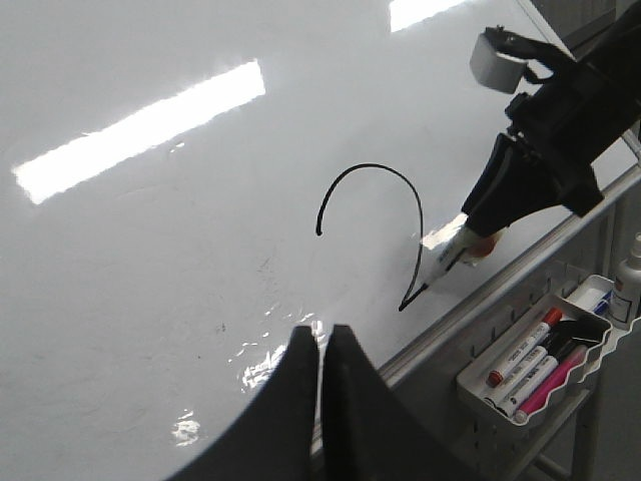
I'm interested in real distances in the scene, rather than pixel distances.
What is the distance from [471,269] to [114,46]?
36.5cm

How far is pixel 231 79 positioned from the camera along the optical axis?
0.433m

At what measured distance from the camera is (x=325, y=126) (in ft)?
1.497

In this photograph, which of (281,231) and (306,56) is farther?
(306,56)

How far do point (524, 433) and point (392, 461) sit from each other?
0.519m

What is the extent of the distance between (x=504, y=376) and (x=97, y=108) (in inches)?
19.32

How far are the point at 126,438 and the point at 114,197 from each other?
0.533 ft

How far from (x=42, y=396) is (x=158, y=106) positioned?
0.222 m

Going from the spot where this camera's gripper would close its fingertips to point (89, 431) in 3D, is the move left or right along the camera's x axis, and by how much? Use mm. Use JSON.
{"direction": "left", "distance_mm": 143}

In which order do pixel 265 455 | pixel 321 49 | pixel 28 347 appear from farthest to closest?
pixel 321 49, pixel 28 347, pixel 265 455

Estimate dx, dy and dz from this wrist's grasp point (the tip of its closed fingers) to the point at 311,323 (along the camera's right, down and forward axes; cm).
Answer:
(-0.7, 4.8, 27.3)

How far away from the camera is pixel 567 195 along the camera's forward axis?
1.002 feet

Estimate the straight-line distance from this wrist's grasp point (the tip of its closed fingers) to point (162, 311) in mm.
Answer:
259

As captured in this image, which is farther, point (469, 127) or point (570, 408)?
point (570, 408)

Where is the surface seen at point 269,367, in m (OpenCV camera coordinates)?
(-0.038, 0.108, 0.365)

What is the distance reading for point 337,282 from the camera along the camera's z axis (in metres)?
0.410

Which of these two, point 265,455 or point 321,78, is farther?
point 321,78

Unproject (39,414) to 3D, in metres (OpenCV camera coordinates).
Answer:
(-0.169, 0.117, 0.300)

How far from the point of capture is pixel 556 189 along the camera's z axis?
33.7 cm

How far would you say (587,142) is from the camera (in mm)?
318

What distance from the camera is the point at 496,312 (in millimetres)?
573

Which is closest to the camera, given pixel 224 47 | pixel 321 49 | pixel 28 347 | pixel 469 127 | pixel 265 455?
pixel 265 455

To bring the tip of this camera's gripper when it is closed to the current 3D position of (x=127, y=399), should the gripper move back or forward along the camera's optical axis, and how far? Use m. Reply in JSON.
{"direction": "forward", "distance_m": 0.206}

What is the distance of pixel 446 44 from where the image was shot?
55.6 centimetres

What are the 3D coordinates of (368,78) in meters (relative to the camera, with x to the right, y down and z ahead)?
(0.047, -0.142, 0.496)

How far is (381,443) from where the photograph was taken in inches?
2.73

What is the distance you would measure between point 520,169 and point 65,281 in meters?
0.320
